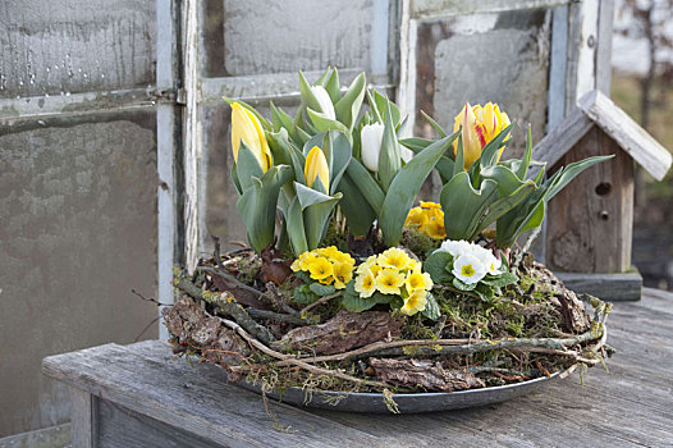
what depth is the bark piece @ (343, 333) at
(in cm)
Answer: 110 centimeters
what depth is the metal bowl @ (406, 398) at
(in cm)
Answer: 109 centimeters
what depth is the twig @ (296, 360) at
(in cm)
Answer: 109 centimeters
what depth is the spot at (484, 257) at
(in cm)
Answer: 114 centimeters
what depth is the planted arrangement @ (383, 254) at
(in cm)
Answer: 112 centimeters
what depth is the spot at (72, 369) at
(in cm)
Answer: 125 centimeters
